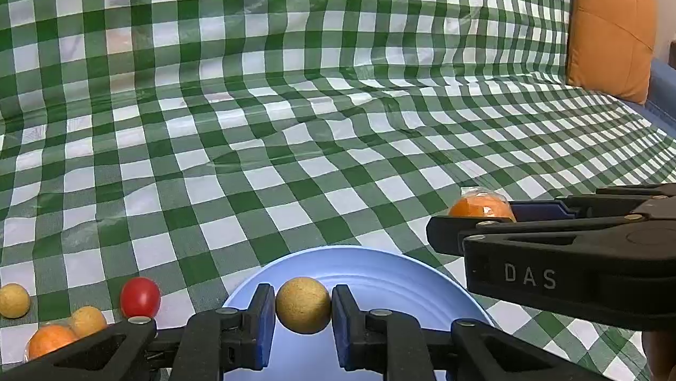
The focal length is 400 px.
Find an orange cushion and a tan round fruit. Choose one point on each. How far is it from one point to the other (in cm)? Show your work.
Orange cushion: at (615, 12), depth ≈ 78.2 cm
Tan round fruit: at (302, 302), depth ≈ 13.5 cm
Difference across the image ≈ 104.6 cm
Depth difference = 78.2 - 13.5 = 64.7 cm
Straight-line distance = √(difference across the image² + depth difference²) = √(104.6² + 64.7²) = 123.0 cm
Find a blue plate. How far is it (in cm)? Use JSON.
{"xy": [302, 373], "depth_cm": 24.4}
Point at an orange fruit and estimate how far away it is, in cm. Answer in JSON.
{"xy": [52, 336], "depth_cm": 20.3}
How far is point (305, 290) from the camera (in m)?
0.138
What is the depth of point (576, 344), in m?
0.271
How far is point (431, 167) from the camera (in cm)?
45.3
